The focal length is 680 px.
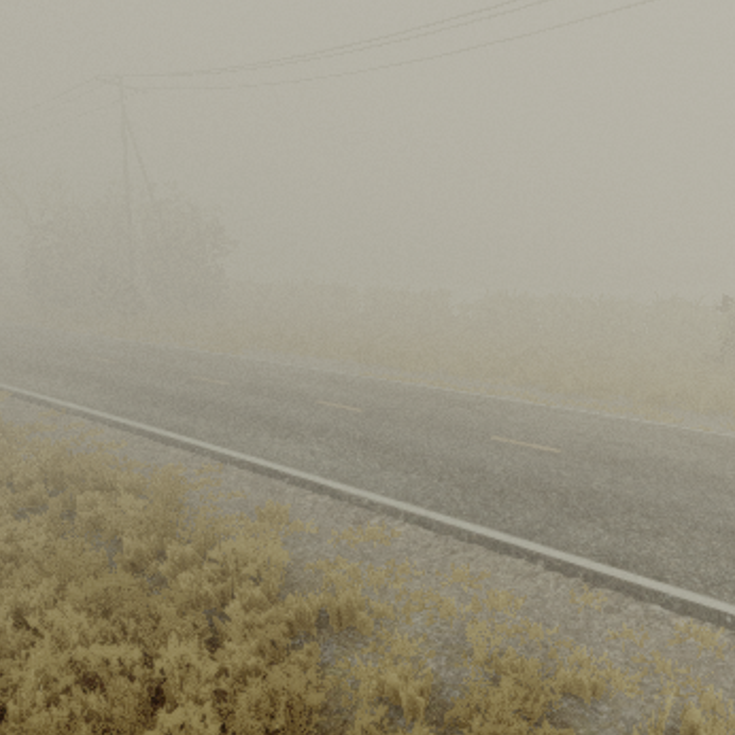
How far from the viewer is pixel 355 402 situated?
16.4m

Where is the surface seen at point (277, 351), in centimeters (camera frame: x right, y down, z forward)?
(-339, -46, 2641)

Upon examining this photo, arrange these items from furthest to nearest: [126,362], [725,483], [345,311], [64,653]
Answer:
[345,311] → [126,362] → [725,483] → [64,653]

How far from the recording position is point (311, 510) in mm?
10404

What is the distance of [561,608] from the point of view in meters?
7.31

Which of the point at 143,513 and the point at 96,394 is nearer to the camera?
the point at 143,513

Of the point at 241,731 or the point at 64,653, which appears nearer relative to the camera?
the point at 241,731

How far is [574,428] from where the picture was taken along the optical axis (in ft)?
45.6

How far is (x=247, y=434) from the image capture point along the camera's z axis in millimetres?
14051

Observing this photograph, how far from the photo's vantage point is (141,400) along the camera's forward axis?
17.3 metres

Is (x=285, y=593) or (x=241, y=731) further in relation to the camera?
(x=285, y=593)

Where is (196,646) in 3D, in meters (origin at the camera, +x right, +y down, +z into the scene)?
(-1.64, 2.70, 6.30)

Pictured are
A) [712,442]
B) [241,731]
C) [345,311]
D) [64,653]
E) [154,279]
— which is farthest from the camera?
[154,279]

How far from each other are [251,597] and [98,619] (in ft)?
5.16

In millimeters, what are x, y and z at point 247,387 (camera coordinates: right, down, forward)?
(-3157, 632, 18325)

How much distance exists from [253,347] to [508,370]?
11023mm

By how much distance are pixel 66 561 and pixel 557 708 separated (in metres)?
5.88

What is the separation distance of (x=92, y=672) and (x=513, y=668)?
4.06 m

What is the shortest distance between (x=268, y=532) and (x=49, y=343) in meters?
21.2
